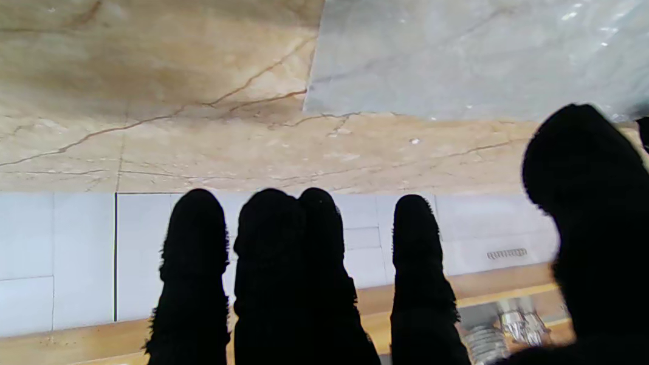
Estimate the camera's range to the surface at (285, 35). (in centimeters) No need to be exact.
14 centimeters
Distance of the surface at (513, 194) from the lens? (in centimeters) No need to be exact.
54 centimeters
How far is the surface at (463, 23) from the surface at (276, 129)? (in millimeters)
129 millimeters
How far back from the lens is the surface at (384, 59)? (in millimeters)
163 millimeters
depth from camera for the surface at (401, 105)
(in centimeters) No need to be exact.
21 centimeters
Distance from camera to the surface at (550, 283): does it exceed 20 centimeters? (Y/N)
Y
